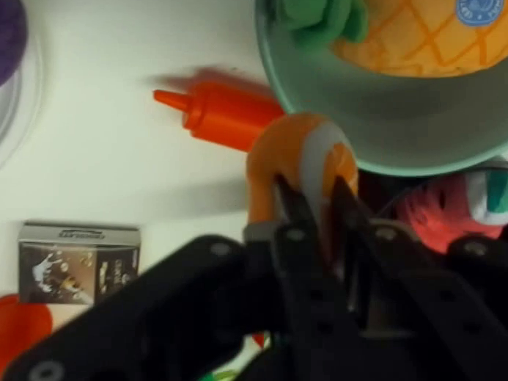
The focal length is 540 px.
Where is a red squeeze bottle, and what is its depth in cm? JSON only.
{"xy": [229, 114], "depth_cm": 30.2}
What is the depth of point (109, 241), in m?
0.342
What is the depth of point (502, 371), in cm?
7.7
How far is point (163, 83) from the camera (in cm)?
32.0
